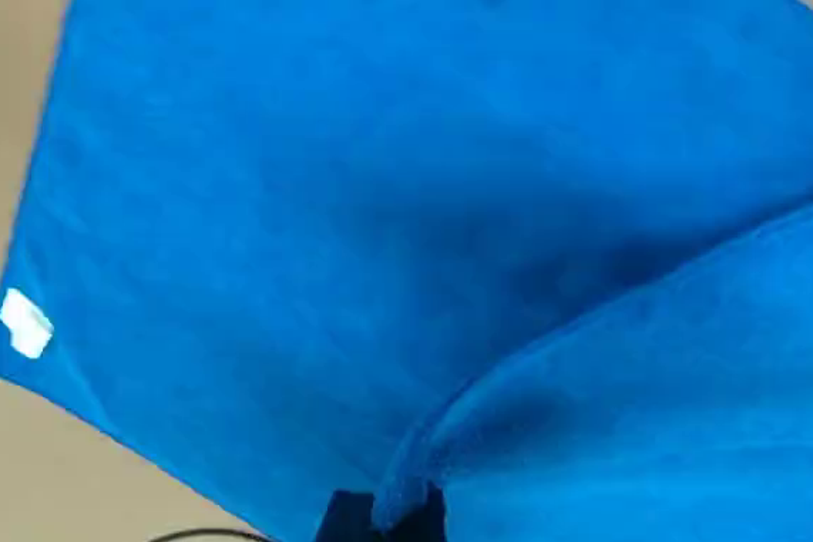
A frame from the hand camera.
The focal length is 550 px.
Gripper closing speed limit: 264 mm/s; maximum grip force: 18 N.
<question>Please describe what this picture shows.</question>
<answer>A blue cloth with a small white tag near one corner is held at a fold by a dark gripper above a plain beige surface.</answer>
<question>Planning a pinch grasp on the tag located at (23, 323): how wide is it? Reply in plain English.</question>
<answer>For the tag located at (23, 323), the width is 31 mm.</answer>
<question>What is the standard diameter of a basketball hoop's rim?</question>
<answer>18 inches (about 46 cm)</answer>
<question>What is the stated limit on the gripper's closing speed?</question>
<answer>264 mm/s</answer>
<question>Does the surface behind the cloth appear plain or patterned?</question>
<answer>Plain</answer>
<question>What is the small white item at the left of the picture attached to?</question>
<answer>It is attached to the blue cloth, near its corner.</answer>
